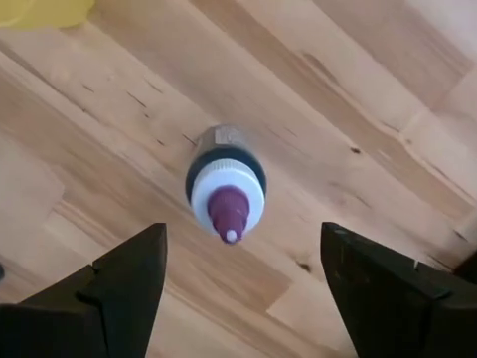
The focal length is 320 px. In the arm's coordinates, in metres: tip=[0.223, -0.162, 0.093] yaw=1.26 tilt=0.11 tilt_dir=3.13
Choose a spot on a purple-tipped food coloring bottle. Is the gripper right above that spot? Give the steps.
Purple-tipped food coloring bottle: at (227, 191)
Spot straight below the gripper: (244, 226)
Error right in the picture ≈ -0.006 m
Error up in the picture ≈ 0.014 m
Picture right, in the arm's axes = (cos(yaw), sin(yaw)) = (cos(1.26), sin(1.26)) = (0.306, 0.952)
Picture up, in the arm's axes = (-sin(yaw), cos(yaw)) = (-0.952, 0.306)
Move = error right · picture right + error up · picture up = -0.006 · (0.306, 0.952) + 0.014 · (-0.952, 0.306) = (-0.015, -0.001) m
Target = tip + move = (0.223, -0.162) + (-0.015, -0.001) = (0.208, -0.163) m
Distance to move = √((-0.015)² + (-0.001)²) = 0.015 m
Lined up (within 0.02 m)? 0.015 < 0.02, so yes
